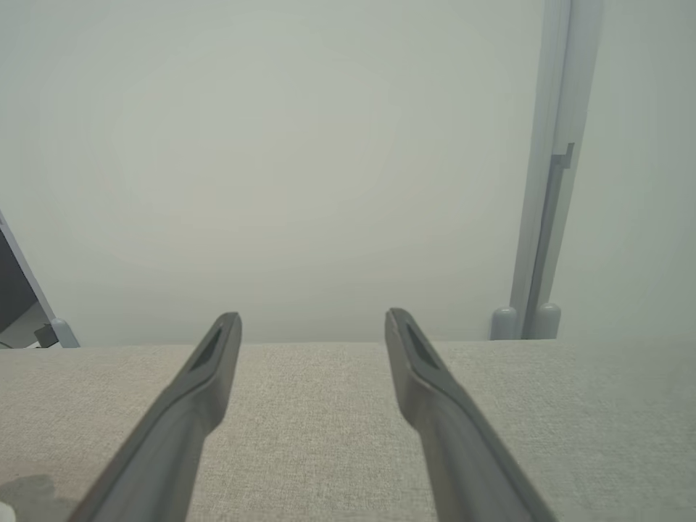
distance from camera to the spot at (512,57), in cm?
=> 46.0
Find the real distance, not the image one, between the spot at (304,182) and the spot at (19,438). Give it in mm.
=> 440
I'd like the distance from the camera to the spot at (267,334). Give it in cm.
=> 66.3
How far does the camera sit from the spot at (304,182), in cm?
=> 53.4
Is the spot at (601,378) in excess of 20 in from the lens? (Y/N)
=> N
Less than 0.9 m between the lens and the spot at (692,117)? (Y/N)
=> Y
